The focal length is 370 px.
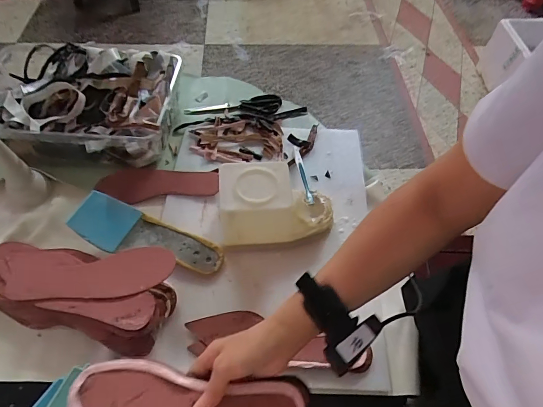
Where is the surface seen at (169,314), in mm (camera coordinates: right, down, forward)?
(-151, 165, 547)

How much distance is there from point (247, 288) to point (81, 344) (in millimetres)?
249

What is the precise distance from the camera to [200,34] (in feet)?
7.421

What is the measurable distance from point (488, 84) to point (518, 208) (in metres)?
1.988

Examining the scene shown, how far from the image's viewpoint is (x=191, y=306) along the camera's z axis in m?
0.558

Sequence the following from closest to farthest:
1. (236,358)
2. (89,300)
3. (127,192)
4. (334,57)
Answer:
(236,358), (89,300), (127,192), (334,57)

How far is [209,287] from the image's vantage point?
0.584 m

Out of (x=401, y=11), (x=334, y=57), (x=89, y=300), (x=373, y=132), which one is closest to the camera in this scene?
(x=89, y=300)

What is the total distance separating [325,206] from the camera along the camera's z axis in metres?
0.633

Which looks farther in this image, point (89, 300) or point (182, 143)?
point (182, 143)

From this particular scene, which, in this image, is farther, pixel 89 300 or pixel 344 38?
pixel 344 38

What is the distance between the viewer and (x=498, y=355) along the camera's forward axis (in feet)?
0.792

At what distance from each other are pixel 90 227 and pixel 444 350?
1.832 feet

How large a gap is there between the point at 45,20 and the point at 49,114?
1767mm

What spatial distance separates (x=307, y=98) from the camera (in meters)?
1.937

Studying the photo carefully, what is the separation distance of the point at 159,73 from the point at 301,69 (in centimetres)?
147.6

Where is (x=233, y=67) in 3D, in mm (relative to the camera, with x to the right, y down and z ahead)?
(-211, -755, 2055)

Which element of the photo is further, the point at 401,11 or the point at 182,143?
the point at 401,11

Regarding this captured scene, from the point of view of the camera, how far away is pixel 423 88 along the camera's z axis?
2.009 m

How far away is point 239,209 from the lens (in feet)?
1.793

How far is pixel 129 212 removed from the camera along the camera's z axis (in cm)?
63.2

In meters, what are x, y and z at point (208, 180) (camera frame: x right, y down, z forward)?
(-0.118, -0.043, 0.698)

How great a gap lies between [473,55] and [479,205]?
89.77 inches
